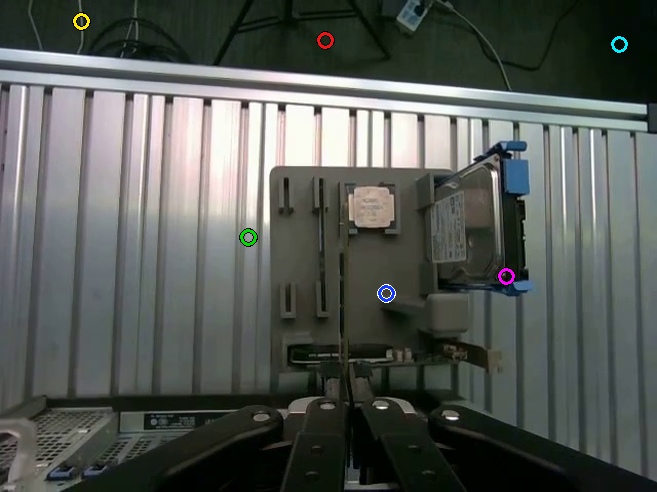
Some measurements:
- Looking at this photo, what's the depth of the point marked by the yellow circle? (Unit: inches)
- approximately 49.3 inches
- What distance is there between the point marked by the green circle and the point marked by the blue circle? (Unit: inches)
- approximately 6.3 inches
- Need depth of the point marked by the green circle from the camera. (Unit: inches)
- approximately 16.9 inches
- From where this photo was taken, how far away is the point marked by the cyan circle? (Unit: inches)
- approximately 59.4 inches
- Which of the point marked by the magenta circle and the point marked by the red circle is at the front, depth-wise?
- the point marked by the magenta circle
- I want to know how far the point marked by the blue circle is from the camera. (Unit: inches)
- approximately 17.2 inches
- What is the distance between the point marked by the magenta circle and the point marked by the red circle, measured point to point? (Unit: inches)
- approximately 50.1 inches
